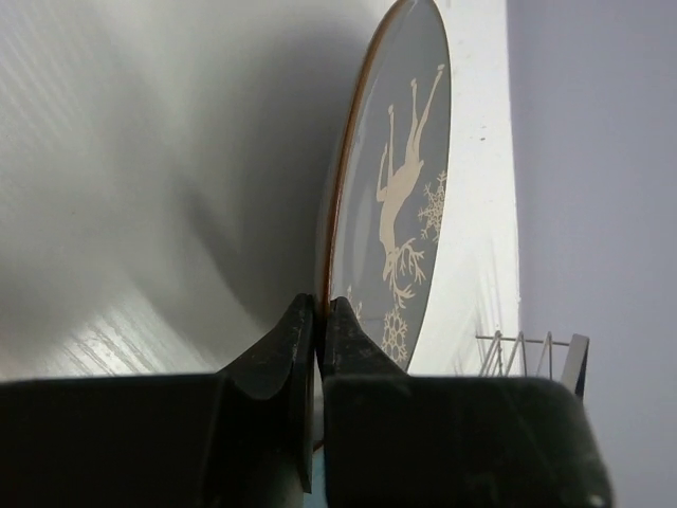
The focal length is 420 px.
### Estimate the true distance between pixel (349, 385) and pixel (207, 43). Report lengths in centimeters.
16.3cm

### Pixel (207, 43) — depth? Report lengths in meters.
0.157m

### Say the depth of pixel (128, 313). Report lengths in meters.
0.147m

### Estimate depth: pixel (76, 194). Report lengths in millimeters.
128mm

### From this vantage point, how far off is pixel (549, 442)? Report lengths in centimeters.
3.0cm

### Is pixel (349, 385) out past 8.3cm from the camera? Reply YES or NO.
NO

